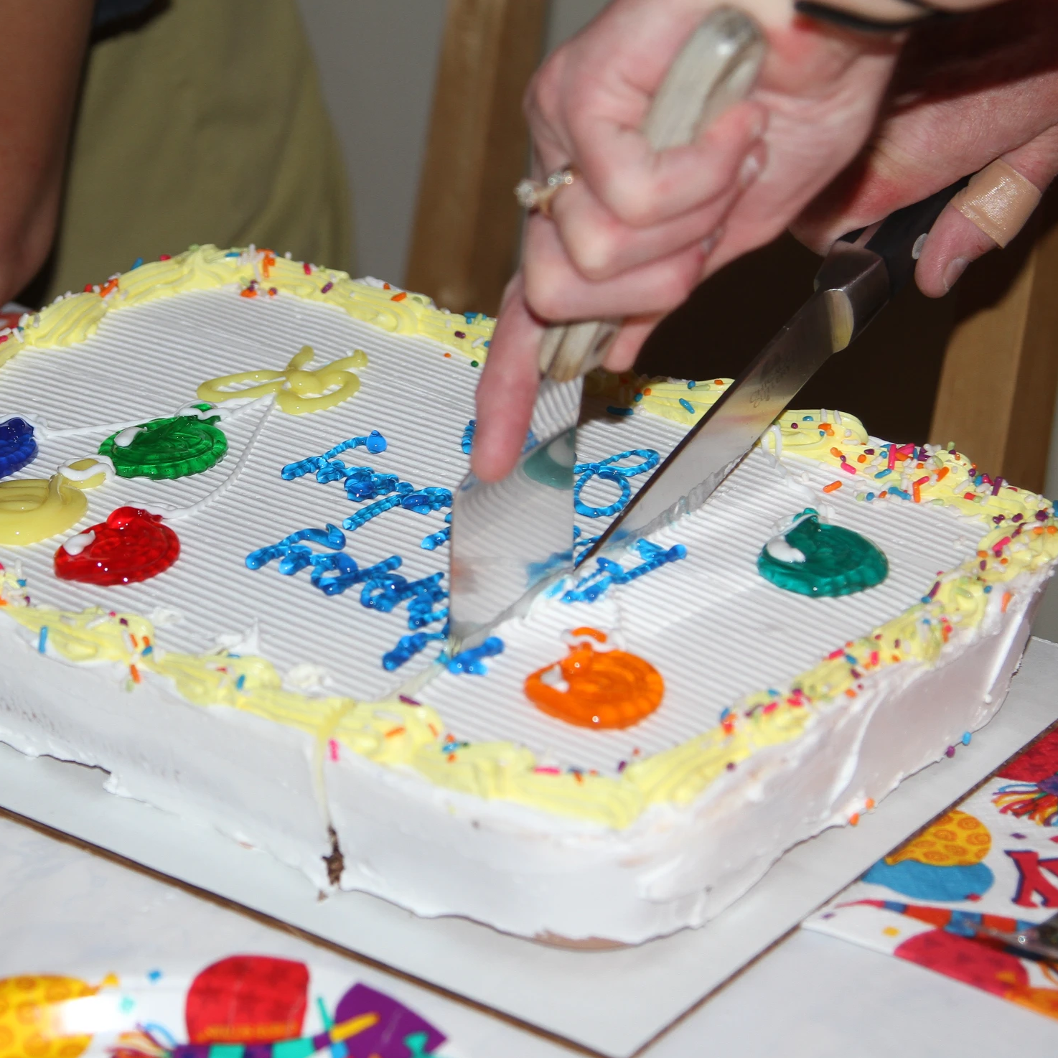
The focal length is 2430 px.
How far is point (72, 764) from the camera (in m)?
0.755
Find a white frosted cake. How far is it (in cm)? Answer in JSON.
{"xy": [310, 582], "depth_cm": 75.4}
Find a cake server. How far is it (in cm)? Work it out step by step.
Location: (544, 477)
Opposite edges: (458, 649), (731, 7)
Size in the image = √((731 - 458)² + (649 - 7)²) = 698 px
Physical size ≈ 21.0 cm
Depth = focal length · physical size / size in the image = 2430 · 21.0 / 698 = 73.1 cm
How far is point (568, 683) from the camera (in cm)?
70.2
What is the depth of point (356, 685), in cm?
71.1
